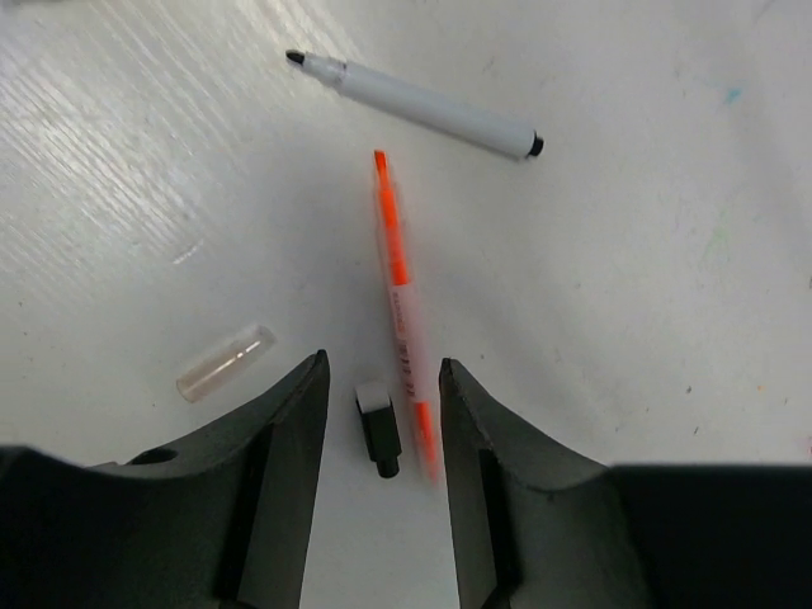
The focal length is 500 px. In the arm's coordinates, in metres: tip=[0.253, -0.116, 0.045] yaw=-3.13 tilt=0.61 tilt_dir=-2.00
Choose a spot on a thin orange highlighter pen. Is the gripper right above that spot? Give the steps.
Thin orange highlighter pen: pixel (407, 320)
Spot straight below the gripper: (359, 322)
Gap right in the image ≈ 0.019 m
Gap up in the image ≈ -0.001 m
Image right, in the arm's axes = (cos(yaw), sin(yaw)) = (cos(-3.13), sin(-3.13)) = (-1.000, -0.012)
Image up, in the arm's axes = (-sin(yaw), cos(yaw)) = (0.012, -1.000)
Move = gap right × image right + gap up × image up = 0.019 × (-1.000, -0.012) + (-0.001) × (0.012, -1.000) = (-0.019, 0.001) m
Goal = tip + move = (0.253, -0.116) + (-0.019, 0.001) = (0.234, -0.115) m
Length of the move = √((-0.019)² + 0.001²) = 0.019 m
Lined up (within 0.02 m)? 0.019 < 0.02, so yes
